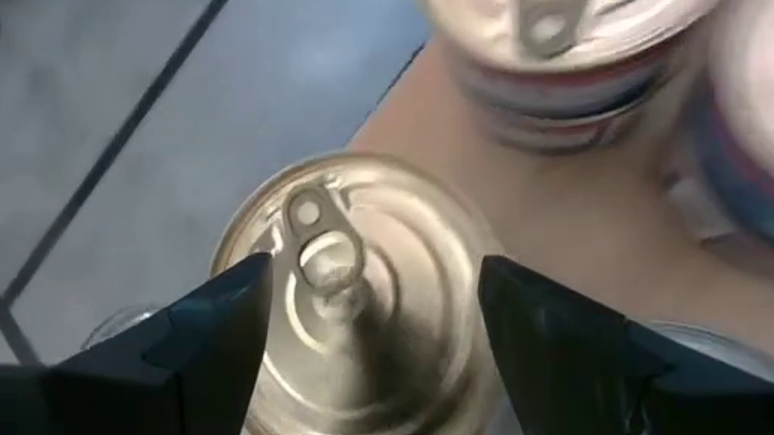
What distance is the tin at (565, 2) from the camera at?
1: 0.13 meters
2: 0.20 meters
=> 1
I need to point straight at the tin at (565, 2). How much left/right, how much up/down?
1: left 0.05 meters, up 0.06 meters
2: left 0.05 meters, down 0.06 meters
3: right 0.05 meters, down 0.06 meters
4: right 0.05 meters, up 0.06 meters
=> 4
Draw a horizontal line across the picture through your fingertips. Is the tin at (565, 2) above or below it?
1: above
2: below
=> 1
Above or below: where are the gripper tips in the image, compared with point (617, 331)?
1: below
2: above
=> 2
